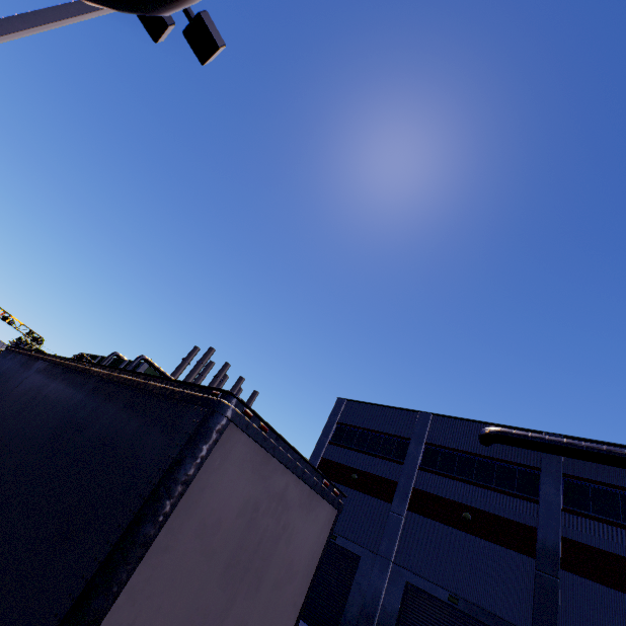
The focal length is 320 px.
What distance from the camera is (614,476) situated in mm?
17252

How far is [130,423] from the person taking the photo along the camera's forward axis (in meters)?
3.78

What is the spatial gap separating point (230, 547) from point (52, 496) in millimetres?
2072

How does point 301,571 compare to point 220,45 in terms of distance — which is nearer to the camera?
point 301,571

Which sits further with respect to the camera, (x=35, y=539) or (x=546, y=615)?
(x=546, y=615)

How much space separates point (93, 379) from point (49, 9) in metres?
5.63

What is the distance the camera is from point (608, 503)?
16.7 metres

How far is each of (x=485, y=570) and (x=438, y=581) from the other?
262cm

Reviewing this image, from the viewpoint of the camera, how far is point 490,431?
2075 centimetres

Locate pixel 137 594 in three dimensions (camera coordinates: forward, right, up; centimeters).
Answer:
(250, -135, -217)

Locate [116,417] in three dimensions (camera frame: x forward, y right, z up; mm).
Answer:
(4057, -2450, -1315)

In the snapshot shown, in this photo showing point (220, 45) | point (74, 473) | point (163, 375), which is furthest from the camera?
point (163, 375)

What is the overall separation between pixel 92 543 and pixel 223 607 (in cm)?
136

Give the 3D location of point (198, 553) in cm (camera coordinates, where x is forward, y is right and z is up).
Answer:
(288, -102, -214)

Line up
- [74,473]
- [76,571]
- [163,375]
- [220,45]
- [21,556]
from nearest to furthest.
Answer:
[76,571], [21,556], [74,473], [220,45], [163,375]

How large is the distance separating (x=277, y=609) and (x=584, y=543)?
20441 millimetres

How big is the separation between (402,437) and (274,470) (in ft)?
78.0

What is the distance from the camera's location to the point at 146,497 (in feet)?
9.02

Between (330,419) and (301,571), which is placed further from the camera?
(330,419)

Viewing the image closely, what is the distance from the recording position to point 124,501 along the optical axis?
2.85 meters

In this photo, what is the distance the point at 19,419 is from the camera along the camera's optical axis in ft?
19.4

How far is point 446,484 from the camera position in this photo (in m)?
21.0

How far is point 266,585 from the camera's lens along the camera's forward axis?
11.3 feet
